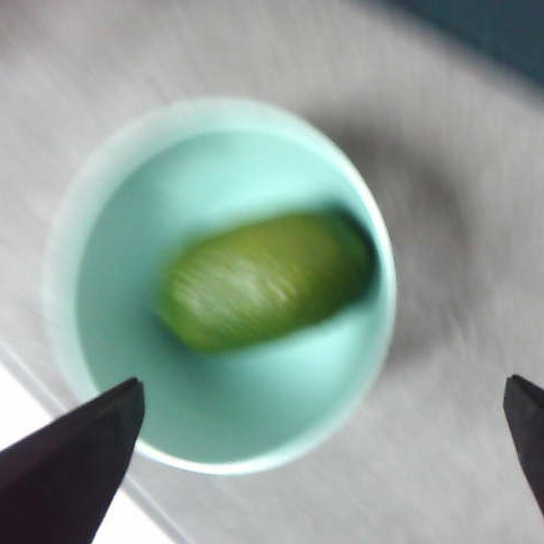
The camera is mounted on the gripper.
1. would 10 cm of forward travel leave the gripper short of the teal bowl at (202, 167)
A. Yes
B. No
B
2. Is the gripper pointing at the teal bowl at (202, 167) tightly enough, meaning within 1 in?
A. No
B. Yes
A
